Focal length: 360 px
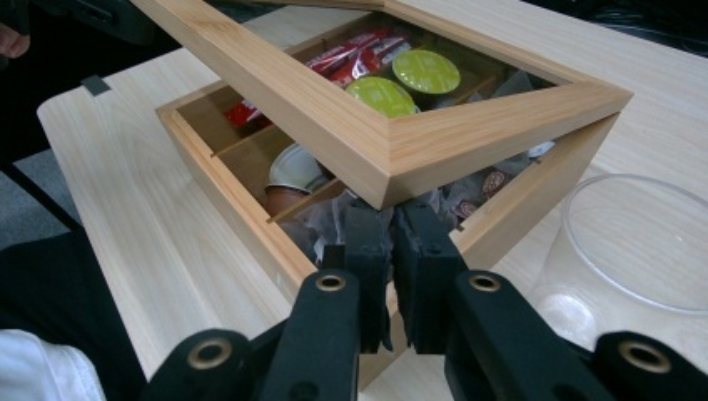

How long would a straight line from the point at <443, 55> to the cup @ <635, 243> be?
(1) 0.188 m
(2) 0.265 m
(1)
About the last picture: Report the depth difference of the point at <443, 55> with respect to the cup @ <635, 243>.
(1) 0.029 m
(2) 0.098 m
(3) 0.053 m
(2)
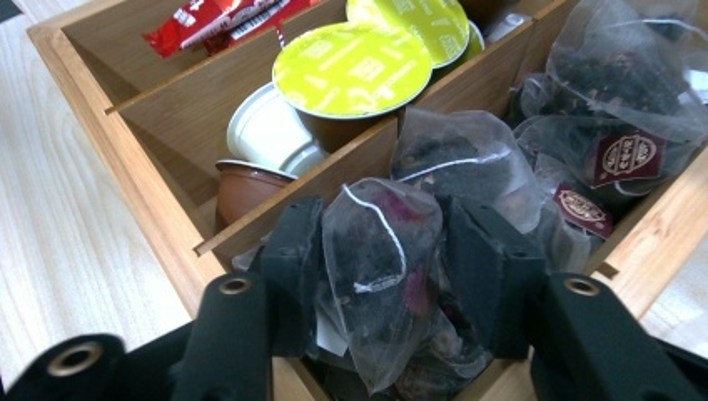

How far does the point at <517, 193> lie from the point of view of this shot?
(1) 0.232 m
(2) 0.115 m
(2)
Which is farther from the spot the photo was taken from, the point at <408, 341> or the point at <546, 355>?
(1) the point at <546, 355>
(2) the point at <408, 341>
(2)
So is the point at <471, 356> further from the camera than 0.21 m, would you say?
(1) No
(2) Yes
(1)
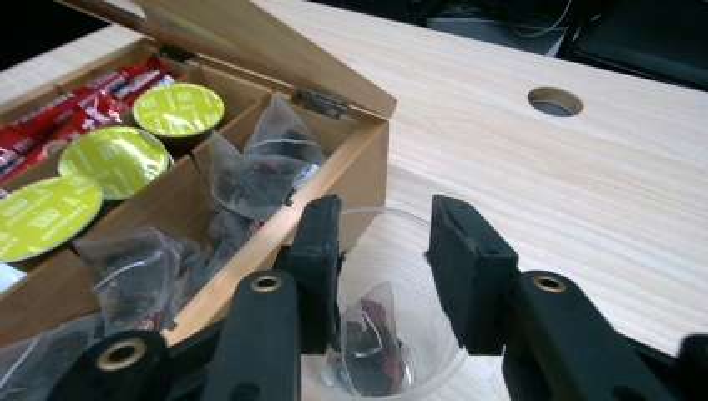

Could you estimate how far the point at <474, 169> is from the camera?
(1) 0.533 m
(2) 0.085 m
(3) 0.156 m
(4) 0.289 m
(4)
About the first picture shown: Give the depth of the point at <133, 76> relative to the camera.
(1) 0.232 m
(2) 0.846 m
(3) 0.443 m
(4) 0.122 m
(3)
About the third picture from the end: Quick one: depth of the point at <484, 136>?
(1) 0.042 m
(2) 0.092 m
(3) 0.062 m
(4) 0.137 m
(4)
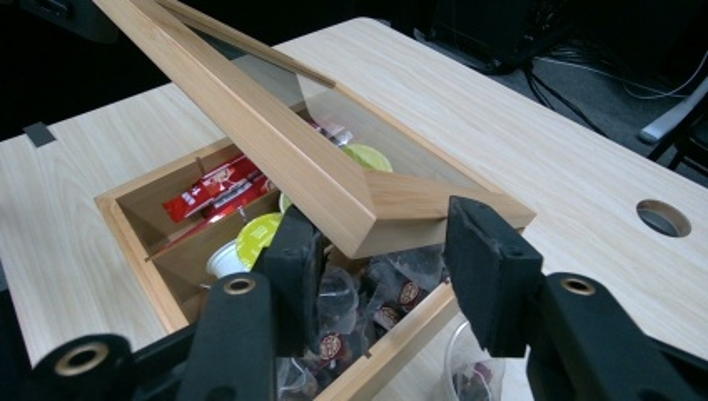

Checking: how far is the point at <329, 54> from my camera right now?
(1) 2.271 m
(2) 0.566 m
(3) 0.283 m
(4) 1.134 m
(2)
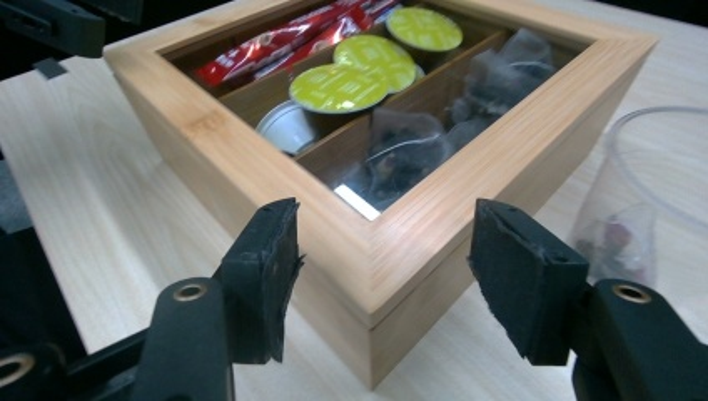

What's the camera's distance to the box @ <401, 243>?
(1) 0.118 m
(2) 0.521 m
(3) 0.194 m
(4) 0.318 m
(1)
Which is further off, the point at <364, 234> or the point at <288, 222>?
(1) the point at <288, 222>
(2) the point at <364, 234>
(2)
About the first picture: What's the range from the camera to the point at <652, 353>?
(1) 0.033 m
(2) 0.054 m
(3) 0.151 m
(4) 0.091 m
(2)
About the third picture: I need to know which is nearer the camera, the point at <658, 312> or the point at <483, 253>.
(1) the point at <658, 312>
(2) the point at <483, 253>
(2)
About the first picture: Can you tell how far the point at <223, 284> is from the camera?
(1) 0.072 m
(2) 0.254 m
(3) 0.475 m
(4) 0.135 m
(2)
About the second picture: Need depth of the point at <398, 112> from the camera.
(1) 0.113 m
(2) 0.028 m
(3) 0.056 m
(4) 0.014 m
(1)
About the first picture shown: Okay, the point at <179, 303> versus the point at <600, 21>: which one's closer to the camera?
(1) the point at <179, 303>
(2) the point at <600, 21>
(1)
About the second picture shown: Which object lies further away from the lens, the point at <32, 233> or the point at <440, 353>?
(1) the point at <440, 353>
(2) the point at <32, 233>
(2)
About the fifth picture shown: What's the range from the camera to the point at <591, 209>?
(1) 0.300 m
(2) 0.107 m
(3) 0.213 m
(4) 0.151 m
(4)
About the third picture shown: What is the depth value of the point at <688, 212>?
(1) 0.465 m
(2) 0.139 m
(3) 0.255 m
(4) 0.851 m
(3)
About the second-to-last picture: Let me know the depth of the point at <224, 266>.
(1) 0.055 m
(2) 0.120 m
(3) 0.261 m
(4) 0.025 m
(3)
